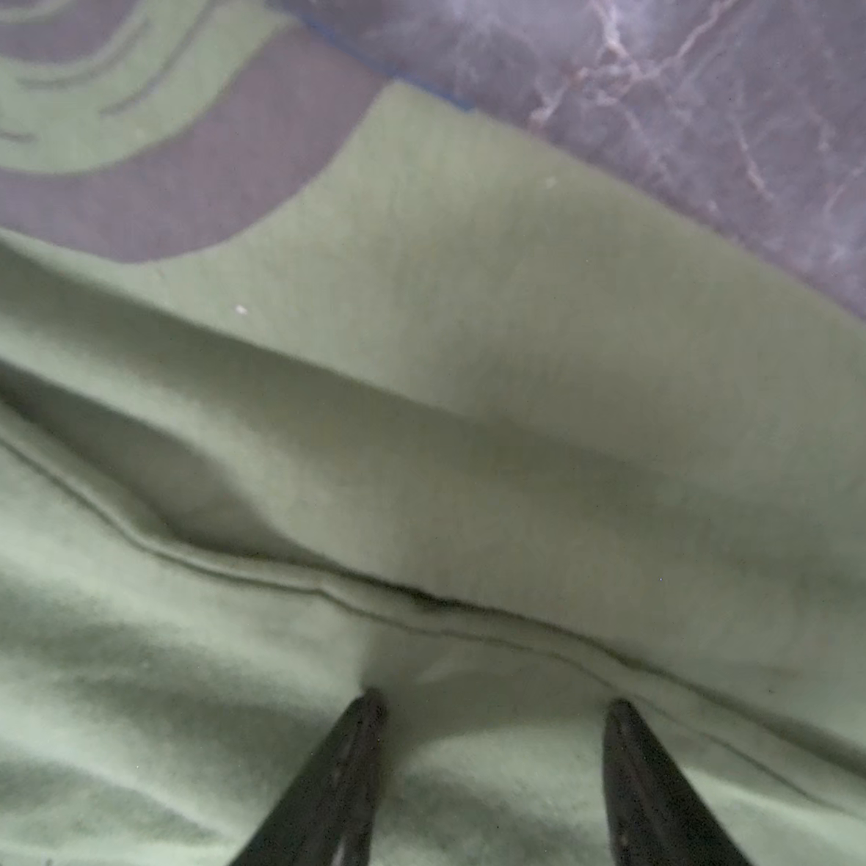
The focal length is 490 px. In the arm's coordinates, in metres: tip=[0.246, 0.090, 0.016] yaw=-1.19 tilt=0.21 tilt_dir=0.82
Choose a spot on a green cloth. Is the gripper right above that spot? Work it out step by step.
Green cloth: pixel (505, 457)
Going straight down, the gripper lands at: (491, 712)
Offset right in the image ≈ 0.001 m
Offset up in the image ≈ 0.047 m
Image right, in the arm's axes = (cos(yaw), sin(yaw)) = (cos(-1.19), sin(-1.19)) = (0.372, -0.928)
Image up, in the arm's axes = (-sin(yaw), cos(yaw)) = (0.928, 0.372)
Move = offset right * image right + offset up * image up = 0.001 * (0.372, -0.928) + 0.047 * (0.928, 0.372) = (0.044, 0.017) m
New position = tip + move = (0.246, 0.090) + (0.044, 0.017) = (0.290, 0.107) m
Length of the move = sqrt(0.044^2 + 0.017^2) = 0.047 m
Lined up (within 0.02 m)? 0.047 >= 0.02, so no
